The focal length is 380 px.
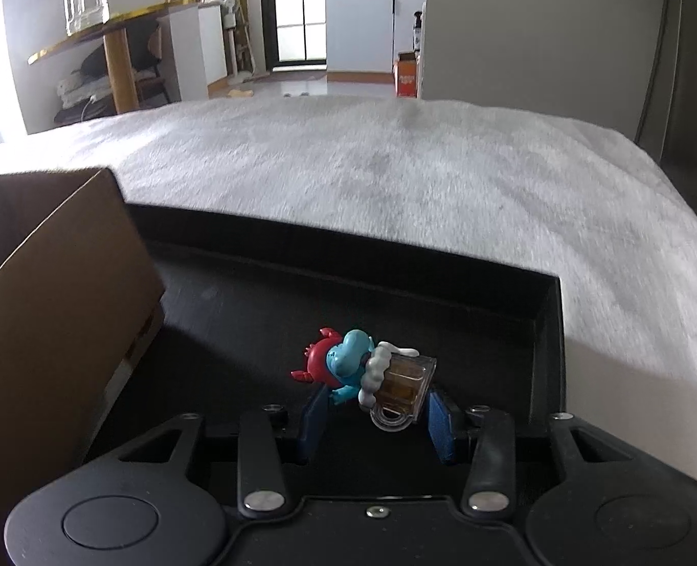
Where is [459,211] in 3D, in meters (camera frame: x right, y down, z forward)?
(0.089, -0.058, 0.294)

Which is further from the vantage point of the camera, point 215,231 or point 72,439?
point 215,231

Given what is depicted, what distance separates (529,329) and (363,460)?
0.113 m

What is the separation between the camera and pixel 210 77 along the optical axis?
2586mm

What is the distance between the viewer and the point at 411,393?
0.125 meters

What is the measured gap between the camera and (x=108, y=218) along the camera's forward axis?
14.2 centimetres

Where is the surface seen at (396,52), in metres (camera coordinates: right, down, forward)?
(0.300, -1.613, 2.292)

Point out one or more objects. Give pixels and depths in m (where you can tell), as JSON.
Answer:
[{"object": "box wall", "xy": [50, 290]}, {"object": "clear beer mug", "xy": [372, 372]}, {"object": "white fuzzy cover", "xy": [418, 177], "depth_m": 0.341}, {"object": "black tray", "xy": [545, 331], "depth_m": 0.164}]

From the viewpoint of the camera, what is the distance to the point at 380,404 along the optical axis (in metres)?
0.127

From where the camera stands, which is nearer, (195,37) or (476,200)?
(476,200)

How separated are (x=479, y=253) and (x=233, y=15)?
10.851 ft

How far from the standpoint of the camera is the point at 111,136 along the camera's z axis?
56.5 centimetres

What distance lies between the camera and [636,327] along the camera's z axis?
7.34 inches

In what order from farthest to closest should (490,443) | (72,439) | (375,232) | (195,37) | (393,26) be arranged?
(393,26)
(195,37)
(375,232)
(72,439)
(490,443)

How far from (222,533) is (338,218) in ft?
0.855

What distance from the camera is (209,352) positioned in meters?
0.188

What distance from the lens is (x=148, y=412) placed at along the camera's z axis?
0.527ft

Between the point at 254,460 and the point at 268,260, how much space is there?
0.174 metres
